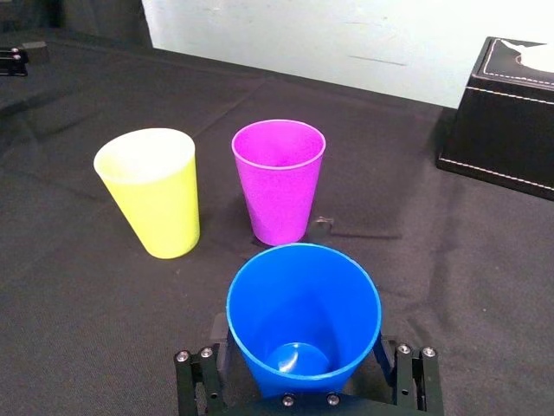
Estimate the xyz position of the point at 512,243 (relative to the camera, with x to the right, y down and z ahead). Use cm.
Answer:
(18.8, 2.4, 27.5)

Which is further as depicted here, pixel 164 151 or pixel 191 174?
pixel 164 151

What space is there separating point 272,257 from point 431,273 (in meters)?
0.148

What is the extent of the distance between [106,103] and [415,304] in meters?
0.453

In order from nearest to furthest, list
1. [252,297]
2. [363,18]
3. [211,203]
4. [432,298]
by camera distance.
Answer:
[252,297] < [432,298] < [211,203] < [363,18]

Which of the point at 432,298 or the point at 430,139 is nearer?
the point at 432,298

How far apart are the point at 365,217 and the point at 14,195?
12.94 inches

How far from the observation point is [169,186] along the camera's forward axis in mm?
211

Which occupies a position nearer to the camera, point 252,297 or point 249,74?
point 252,297

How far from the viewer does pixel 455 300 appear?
23.6cm

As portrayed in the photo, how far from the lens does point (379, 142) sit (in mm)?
386

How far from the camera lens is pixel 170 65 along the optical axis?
56.1 centimetres

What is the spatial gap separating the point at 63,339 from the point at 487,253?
12.24 inches

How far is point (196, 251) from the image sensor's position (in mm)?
270

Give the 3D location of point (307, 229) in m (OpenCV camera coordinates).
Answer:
(0.023, 0.013, 0.285)

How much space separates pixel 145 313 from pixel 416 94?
68.6cm

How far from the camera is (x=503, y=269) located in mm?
256

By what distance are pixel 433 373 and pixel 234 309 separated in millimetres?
89

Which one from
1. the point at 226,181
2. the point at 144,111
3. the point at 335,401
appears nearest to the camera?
the point at 335,401

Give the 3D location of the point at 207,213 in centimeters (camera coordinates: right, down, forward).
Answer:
(-6.4, 0.0, 30.1)

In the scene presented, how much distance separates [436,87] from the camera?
680mm

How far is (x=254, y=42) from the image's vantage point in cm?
82.3

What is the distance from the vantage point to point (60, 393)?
7.58 inches
